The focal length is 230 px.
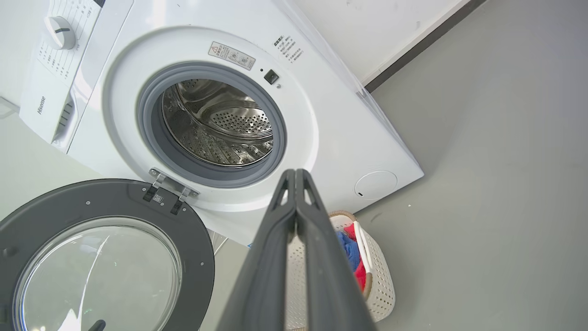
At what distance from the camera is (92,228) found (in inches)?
18.73

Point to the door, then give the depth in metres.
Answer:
[101,257], 0.476 metres

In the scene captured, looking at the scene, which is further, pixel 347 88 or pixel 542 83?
pixel 542 83

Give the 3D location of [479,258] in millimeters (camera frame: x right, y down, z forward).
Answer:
(371, 187, 434)

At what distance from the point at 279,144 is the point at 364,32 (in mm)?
673

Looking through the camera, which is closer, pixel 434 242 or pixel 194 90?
pixel 434 242

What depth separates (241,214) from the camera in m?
0.691

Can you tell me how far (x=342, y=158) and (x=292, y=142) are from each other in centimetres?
12.5

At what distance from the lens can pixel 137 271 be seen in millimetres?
508

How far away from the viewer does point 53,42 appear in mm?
381

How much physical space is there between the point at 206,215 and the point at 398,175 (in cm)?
56.5

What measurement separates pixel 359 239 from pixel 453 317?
0.715ft

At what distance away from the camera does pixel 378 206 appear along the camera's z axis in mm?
679

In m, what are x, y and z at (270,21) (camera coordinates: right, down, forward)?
(-0.034, -0.229, 0.365)

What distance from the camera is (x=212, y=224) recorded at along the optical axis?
72.3 cm

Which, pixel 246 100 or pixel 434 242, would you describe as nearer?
pixel 434 242

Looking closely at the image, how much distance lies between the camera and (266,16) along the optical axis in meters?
0.360

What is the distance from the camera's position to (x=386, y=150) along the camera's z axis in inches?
21.01
